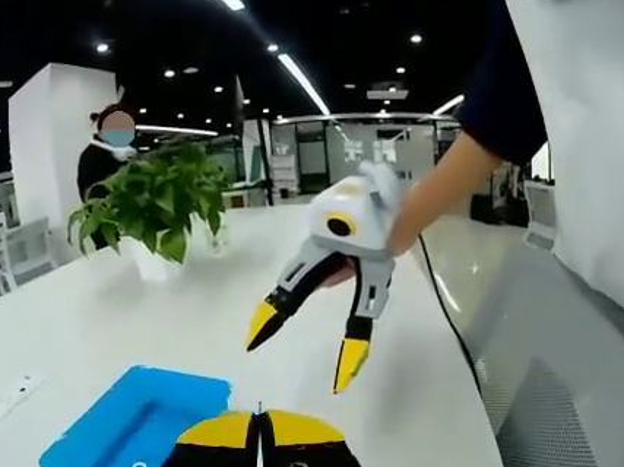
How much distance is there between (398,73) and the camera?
4.87m

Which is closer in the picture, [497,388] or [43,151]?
[497,388]

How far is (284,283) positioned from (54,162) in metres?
3.19

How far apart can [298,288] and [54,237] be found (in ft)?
10.65

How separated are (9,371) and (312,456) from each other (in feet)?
1.77

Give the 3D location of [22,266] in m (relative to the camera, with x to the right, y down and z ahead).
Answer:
(-2.263, 0.181, 1.634)

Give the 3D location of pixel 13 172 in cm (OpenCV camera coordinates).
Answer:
(-334.7, -87.5, 227.0)

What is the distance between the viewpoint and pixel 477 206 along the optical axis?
195.36 inches

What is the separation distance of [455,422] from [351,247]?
0.698 feet

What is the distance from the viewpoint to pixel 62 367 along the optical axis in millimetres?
315

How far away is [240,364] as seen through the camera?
1.205ft

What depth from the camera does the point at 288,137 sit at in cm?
573.8

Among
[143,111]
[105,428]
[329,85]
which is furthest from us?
[329,85]

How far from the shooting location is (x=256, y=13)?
9.382 feet

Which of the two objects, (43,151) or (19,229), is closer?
(19,229)

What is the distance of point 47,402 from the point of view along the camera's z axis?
0.24 m

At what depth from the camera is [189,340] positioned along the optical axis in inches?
16.50

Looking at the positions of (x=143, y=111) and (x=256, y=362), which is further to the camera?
(x=143, y=111)

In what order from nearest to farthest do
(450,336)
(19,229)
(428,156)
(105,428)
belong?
(105,428), (450,336), (19,229), (428,156)

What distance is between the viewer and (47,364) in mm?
316

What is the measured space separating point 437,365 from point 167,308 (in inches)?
18.89

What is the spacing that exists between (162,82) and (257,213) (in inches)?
147.35

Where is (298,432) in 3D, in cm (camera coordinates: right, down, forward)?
(-0.2, 6.1, 8.1)
